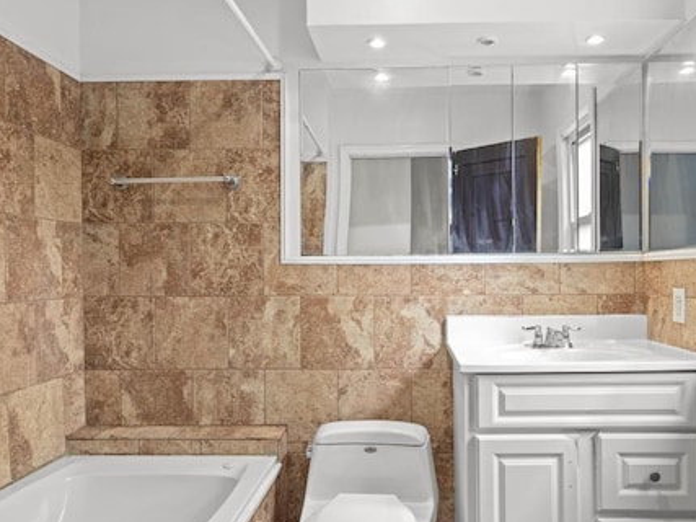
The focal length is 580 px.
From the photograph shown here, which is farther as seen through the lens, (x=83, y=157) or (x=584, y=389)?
(x=83, y=157)

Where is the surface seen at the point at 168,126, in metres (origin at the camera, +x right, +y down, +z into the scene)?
(-0.76, -0.57, 2.54)

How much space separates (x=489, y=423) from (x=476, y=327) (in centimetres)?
60

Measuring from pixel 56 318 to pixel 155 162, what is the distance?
0.75 meters

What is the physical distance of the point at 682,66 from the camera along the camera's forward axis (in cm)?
203

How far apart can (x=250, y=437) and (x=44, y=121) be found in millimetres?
1471

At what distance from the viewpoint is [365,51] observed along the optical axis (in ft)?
7.71

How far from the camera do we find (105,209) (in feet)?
8.40

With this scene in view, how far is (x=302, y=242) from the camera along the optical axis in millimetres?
2499

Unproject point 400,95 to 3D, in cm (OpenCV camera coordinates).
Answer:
(22, -70, 246)

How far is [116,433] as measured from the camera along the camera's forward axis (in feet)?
8.02

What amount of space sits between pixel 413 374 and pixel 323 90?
4.14ft

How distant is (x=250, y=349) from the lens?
250 cm

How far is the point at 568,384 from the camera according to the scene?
182cm

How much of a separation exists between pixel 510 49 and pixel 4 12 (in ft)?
6.10

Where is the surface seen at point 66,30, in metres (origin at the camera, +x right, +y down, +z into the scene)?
(-1.15, -0.95, 2.51)

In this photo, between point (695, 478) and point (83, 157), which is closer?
point (695, 478)

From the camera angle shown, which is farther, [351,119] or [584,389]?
[351,119]

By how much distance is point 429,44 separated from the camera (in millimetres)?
2265

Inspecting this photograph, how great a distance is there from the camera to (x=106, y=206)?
2.56m

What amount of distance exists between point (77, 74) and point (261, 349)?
4.62ft
